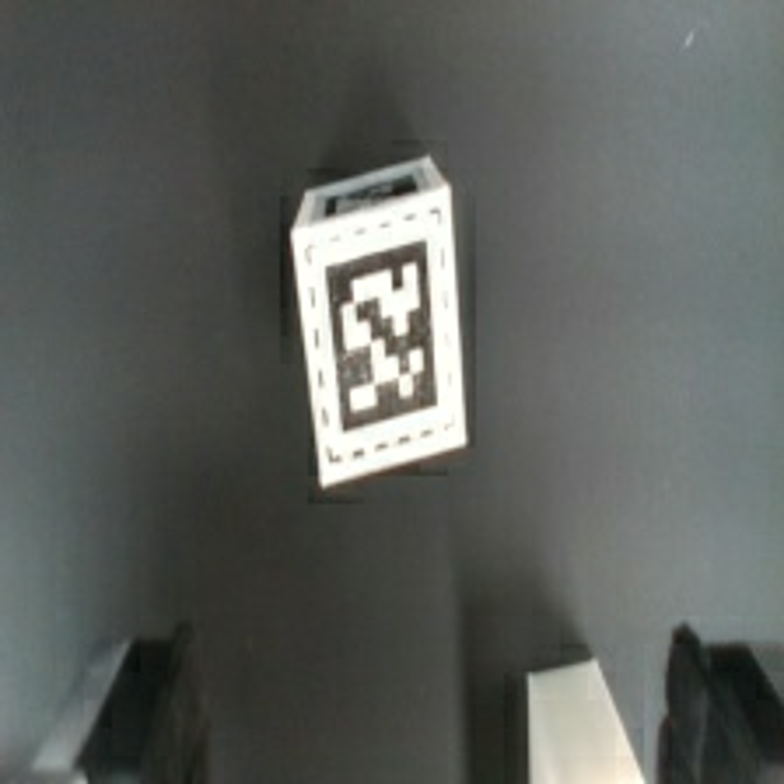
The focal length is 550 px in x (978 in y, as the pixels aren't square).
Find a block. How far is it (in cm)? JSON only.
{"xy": [372, 253], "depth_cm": 10.5}
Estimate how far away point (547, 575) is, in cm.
15.6
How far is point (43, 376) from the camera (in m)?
0.135
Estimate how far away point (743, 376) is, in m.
0.150
